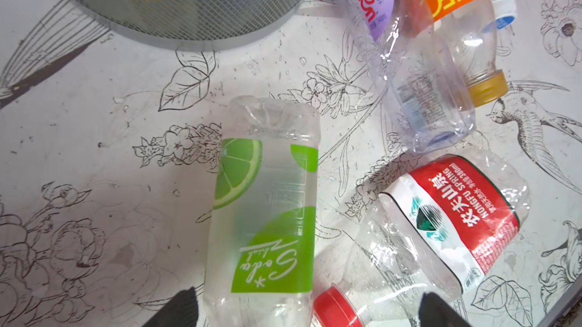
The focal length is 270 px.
- How much approach distance remains between the fingertips and the green lime label seen at [276, 264]?
- 1.4 in
- quick check: the green lime label seen at [276, 264] left or right of the tool tip
- left
